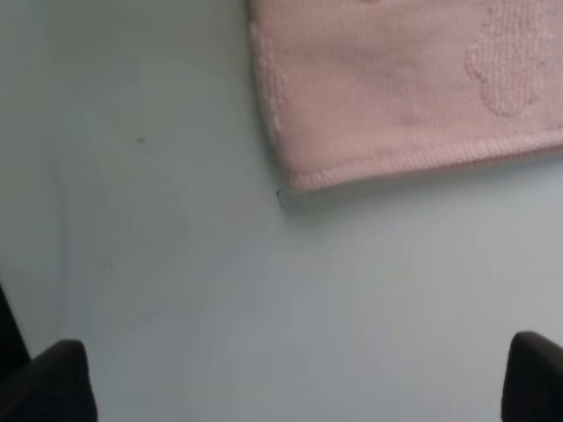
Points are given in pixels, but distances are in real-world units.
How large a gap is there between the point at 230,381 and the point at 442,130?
127mm

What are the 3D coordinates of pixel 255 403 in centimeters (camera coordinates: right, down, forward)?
(-1.1, 7.8, 22.1)

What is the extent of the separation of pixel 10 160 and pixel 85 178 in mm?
25

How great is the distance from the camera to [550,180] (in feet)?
0.63

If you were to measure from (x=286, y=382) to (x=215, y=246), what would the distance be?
0.217ft

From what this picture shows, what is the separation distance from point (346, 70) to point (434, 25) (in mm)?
30

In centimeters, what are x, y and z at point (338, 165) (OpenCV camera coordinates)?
(1.8, -1.5, 17.3)

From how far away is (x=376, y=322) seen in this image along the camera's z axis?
8.34 inches

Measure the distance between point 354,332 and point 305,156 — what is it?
8.0 centimetres

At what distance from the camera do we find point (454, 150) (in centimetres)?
17.7

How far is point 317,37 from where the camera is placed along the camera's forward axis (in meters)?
0.16

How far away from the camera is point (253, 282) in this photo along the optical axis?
20.2 cm

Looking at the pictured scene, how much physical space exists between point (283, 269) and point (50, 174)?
0.09 metres

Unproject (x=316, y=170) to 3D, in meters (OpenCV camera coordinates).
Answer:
(0.011, -0.014, 0.172)

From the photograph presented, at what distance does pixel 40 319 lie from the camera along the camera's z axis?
0.669 feet

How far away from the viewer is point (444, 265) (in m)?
0.20

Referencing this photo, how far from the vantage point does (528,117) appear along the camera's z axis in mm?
177

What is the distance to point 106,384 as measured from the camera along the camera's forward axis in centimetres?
21.6
